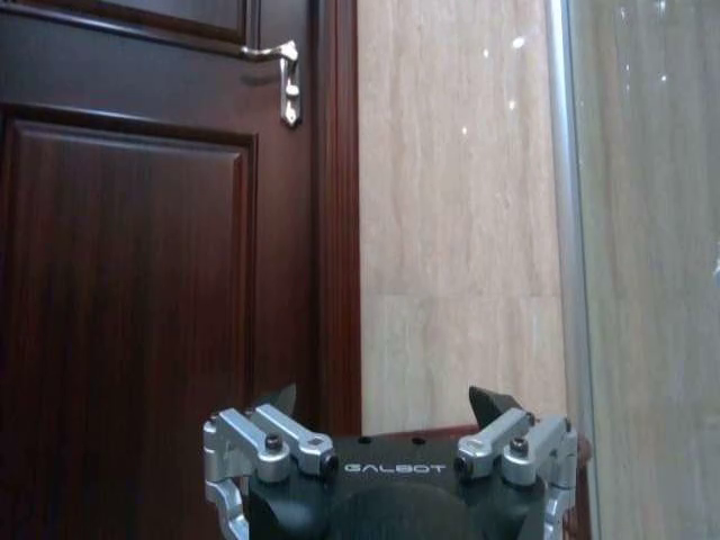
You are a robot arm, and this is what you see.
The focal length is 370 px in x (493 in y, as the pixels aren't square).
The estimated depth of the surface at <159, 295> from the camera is 0.68m.
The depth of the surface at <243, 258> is 0.73m.
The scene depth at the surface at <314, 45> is 0.79m.
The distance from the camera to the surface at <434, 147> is 0.78m.
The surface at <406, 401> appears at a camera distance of 0.70m.
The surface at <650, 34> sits 1.03m from the camera.
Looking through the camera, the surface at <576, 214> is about 0.85m away.
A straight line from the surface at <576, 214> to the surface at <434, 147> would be 0.36m long.
